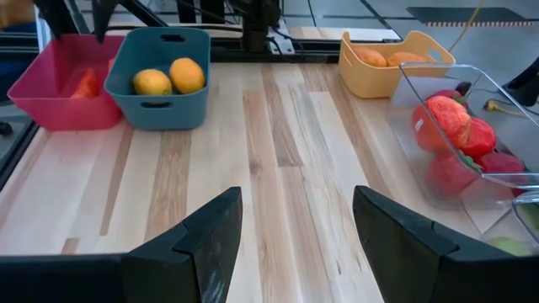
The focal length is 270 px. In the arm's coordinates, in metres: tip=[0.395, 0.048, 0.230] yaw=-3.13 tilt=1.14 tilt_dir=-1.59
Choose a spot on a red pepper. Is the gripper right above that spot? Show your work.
Red pepper: at (480, 144)
Where the gripper would land: below the picture
Gap right in the picture: about 0.314 m
Gap up in the picture: about 0.230 m
Picture right, in the arm's axes = (cos(yaw), sin(yaw)) = (cos(-3.13), sin(-3.13)) = (-1.000, -0.012)
Picture up, in the arm's axes = (-sin(yaw), cos(yaw)) = (0.012, -1.000)
Move = gap right * picture right + gap up * picture up = 0.314 * (-1.000, -0.012) + 0.230 * (0.012, -1.000) = (-0.311, -0.234) m
New position = tip + move = (0.395, 0.048) + (-0.311, -0.234) = (0.084, -0.186) m
Length of the move = sqrt((-0.311)^2 + (-0.234)^2) = 0.389 m
Lined up (within 0.02 m)? 0.389 >= 0.02, so no
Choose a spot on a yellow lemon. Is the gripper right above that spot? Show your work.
Yellow lemon: at (186, 71)
Where the gripper would land: below the picture
Gap right in the picture: about -0.148 m
Gap up in the picture: about 0.363 m
Picture right, in the arm's axes = (cos(yaw), sin(yaw)) = (cos(-3.13), sin(-3.13)) = (-1.000, -0.012)
Picture up, in the arm's axes = (-sin(yaw), cos(yaw)) = (0.012, -1.000)
Move = gap right * picture right + gap up * picture up = -0.148 * (-1.000, -0.012) + 0.363 * (0.012, -1.000) = (0.152, -0.361) m
New position = tip + move = (0.395, 0.048) + (0.152, -0.361) = (0.547, -0.313) m
Length of the move = sqrt(0.152^2 + (-0.361)^2) = 0.392 m
Lined up (within 0.02 m)? 0.392 >= 0.02, so no
